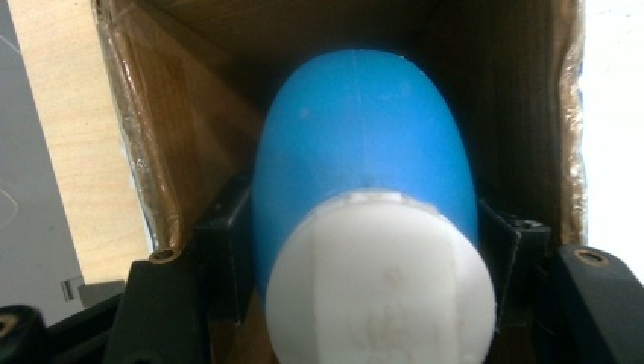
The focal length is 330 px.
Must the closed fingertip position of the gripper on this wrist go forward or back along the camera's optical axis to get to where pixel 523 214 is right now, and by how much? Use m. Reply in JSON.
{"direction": "back", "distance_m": 0.040}

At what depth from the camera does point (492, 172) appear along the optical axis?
0.088 metres

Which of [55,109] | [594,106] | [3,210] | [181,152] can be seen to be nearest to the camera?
[181,152]

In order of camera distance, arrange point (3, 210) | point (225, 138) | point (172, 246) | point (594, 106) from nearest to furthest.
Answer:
1. point (172, 246)
2. point (225, 138)
3. point (594, 106)
4. point (3, 210)

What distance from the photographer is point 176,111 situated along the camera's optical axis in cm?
9.3

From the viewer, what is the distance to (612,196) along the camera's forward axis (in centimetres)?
22.3

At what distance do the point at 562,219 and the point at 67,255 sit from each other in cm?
131.4

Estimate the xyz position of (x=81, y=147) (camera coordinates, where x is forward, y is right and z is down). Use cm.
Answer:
(27.0, -19.9, -2.8)

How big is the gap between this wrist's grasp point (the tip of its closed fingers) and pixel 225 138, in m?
0.051

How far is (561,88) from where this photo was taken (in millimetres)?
69

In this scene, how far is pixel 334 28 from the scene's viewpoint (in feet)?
0.425

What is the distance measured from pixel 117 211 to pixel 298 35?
0.760 ft

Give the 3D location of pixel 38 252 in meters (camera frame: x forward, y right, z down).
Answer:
(1.042, -0.904, 0.224)

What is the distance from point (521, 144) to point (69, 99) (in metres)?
0.319

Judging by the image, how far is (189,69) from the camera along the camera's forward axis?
10.3cm

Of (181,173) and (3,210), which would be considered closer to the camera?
(181,173)

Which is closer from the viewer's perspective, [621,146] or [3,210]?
[621,146]

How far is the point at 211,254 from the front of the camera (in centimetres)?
7.1

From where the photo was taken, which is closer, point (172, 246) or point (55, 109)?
point (172, 246)

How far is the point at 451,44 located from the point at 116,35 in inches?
4.18

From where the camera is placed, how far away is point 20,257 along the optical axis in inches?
41.29

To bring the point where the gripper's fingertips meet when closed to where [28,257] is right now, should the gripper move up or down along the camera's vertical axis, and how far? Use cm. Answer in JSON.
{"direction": "down", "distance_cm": 23.2}

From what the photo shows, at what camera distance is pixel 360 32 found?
0.454 feet

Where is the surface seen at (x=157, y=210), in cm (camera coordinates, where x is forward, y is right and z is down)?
(7.3, -3.7, 0.6)

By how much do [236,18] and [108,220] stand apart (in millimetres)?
244

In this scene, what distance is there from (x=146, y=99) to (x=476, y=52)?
97 millimetres

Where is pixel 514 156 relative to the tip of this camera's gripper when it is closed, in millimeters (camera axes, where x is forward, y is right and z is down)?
(-23, 44, -14)
